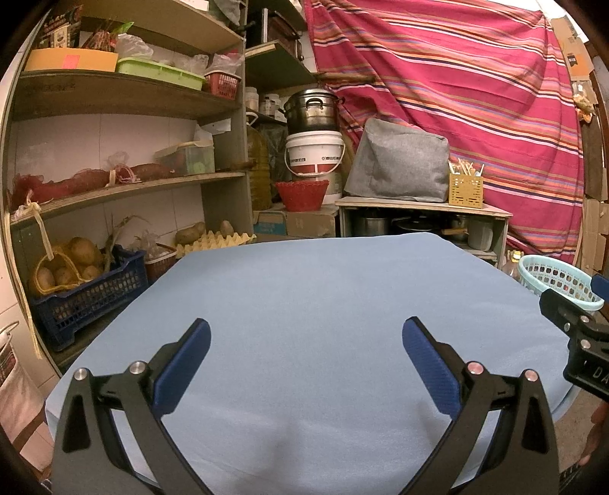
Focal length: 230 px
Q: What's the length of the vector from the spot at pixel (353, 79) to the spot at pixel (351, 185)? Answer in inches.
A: About 26.5 in
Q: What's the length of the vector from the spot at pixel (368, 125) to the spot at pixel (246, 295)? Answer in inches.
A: About 37.8 in
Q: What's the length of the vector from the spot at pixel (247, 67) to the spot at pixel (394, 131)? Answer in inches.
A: About 30.4 in
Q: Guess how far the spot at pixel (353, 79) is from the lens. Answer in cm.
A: About 107.6 cm
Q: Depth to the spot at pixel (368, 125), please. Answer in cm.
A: About 95.3 cm
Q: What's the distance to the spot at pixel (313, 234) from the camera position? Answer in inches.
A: About 34.9 in
